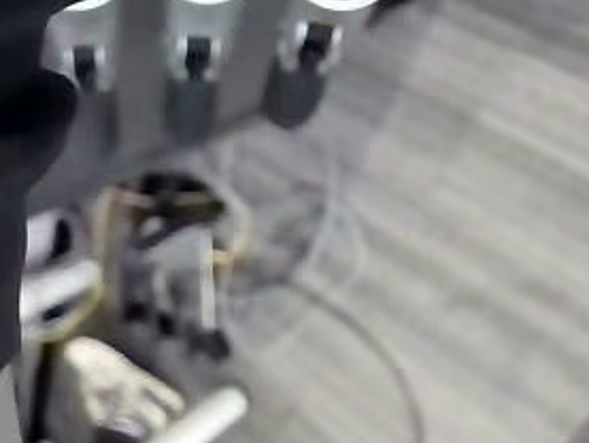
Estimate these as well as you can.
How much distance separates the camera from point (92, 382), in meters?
~1.111m
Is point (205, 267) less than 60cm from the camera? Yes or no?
no
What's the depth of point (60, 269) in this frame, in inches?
~43.7in
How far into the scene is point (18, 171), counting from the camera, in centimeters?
~5.6cm
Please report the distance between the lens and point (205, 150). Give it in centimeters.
~92.0cm
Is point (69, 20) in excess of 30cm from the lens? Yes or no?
no
